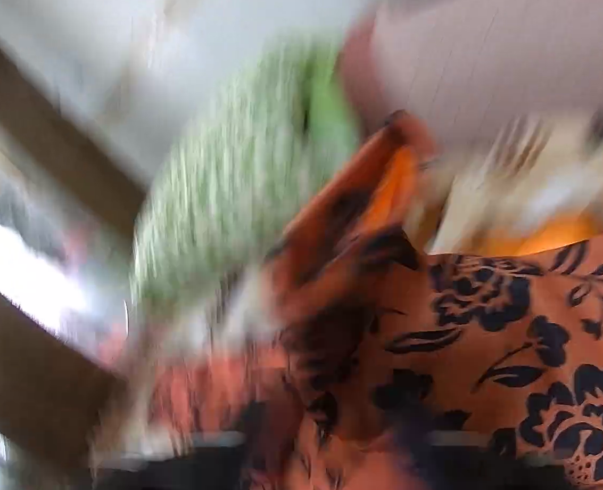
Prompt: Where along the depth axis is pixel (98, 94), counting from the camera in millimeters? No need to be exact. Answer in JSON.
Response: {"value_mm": 906}

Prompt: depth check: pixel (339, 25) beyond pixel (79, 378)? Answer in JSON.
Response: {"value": false}

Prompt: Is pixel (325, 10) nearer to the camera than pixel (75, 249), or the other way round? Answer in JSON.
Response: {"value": "pixel (325, 10)"}

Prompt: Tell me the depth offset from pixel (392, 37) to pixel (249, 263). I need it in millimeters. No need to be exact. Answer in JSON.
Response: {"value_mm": 112}

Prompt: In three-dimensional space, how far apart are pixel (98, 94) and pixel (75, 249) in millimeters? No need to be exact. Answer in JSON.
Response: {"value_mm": 539}

